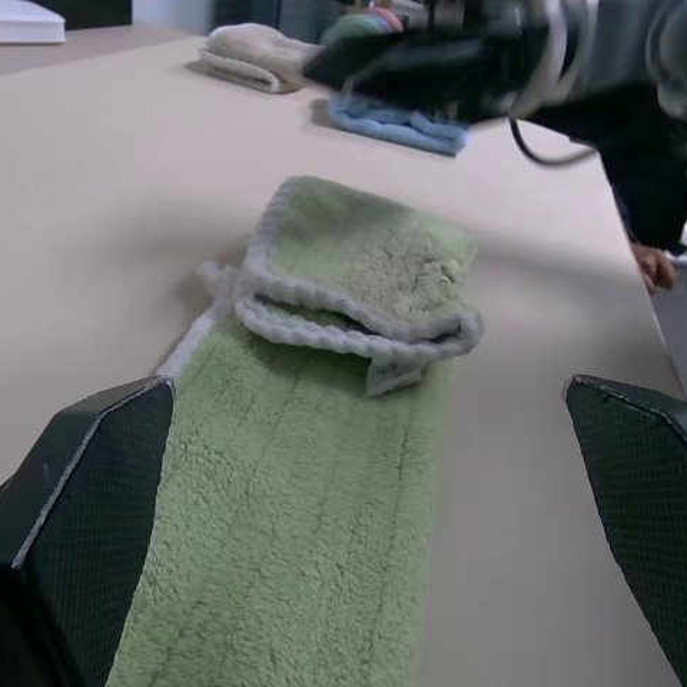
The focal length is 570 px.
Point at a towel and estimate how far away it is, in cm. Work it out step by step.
Position in the image: (354, 113)
Opposite edges: (329, 107), (465, 141)
Apparent size = sqrt((465 - 329)^2 + (141 - 107)^2) = 140 px
Physical size: about 14.3 cm
Distance from the camera = focal length * physical size / apparent size = 570 * 14.3 / 140 = 58.2 cm
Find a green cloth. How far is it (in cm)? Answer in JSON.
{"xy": [284, 573], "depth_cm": 16.6}
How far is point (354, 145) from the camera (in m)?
0.543
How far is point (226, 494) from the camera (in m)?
0.184
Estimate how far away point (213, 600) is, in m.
0.155
